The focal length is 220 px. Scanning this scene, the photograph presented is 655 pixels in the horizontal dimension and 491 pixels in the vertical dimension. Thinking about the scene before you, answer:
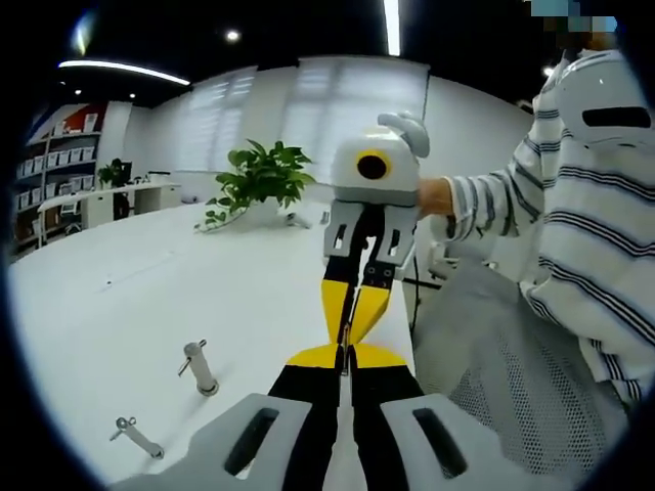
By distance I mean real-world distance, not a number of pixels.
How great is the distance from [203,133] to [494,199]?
13.007ft

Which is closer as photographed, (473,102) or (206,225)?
(206,225)

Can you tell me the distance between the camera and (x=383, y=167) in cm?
15.5

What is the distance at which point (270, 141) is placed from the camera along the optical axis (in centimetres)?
250.4

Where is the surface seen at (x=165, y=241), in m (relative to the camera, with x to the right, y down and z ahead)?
(-0.544, -0.025, 0.503)

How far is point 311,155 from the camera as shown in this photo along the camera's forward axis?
2.447m

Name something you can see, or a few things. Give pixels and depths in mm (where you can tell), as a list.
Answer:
- potted plant (261,176): 733 mm
- mesh chair (501,378)

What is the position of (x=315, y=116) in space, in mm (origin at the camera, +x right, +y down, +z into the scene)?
(-329, -1662, 2316)

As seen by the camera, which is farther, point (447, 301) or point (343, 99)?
point (343, 99)

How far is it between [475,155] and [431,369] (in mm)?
2618

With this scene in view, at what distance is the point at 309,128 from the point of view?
7.772ft

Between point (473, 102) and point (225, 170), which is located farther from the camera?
point (225, 170)

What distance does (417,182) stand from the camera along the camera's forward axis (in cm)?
16.9

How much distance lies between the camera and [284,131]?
2.438m

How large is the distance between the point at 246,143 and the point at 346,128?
143.3cm

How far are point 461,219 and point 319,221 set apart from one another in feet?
3.120

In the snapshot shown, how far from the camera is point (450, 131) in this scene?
2035mm

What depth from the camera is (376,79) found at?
205.5 centimetres
